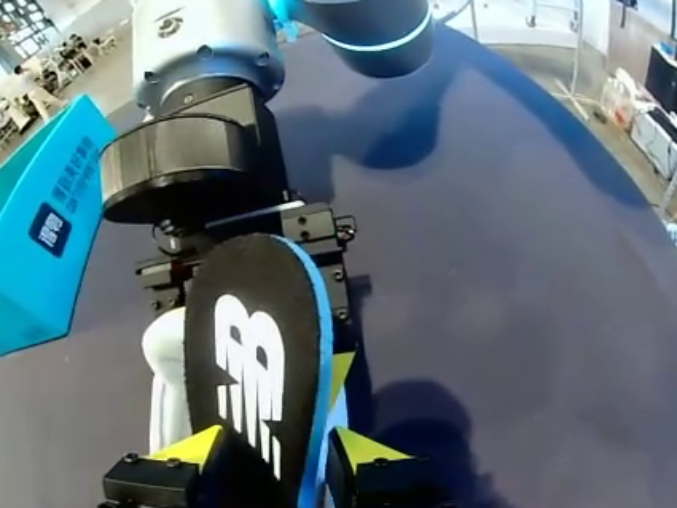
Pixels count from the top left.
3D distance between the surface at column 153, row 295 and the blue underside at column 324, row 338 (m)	0.151
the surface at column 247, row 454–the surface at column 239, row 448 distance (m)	0.004
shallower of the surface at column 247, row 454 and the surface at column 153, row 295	surface at column 247, row 454
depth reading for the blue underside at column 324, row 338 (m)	0.085
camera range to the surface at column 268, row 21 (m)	0.176
